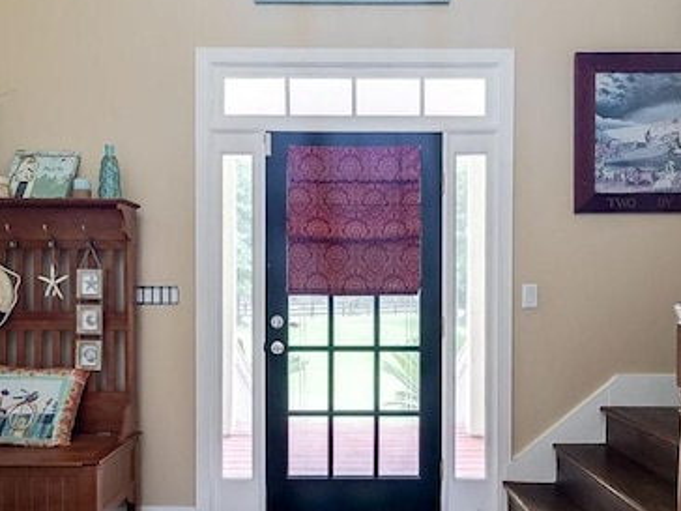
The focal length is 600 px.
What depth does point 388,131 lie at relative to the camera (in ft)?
10.5

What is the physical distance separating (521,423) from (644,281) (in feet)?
3.26

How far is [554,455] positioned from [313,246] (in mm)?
1667

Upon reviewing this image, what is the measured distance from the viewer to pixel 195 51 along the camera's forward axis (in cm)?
324

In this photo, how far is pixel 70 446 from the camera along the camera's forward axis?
2.77 meters

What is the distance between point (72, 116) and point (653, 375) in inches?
131

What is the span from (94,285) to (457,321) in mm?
1858

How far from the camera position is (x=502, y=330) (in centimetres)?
311

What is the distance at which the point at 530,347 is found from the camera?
3114 millimetres

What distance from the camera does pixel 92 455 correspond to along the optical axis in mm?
2623

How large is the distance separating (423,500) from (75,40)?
300cm

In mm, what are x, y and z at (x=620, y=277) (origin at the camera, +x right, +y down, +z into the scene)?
(1475, 124, 3135)

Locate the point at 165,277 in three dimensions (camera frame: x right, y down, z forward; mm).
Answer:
(-910, 126, 3174)

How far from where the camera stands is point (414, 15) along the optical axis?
3.23m

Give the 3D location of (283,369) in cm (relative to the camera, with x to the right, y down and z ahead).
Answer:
(-30, 61, 313)

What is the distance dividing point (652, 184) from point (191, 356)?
2556 mm

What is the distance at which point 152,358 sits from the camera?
3.14 m

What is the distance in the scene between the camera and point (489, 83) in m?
3.22
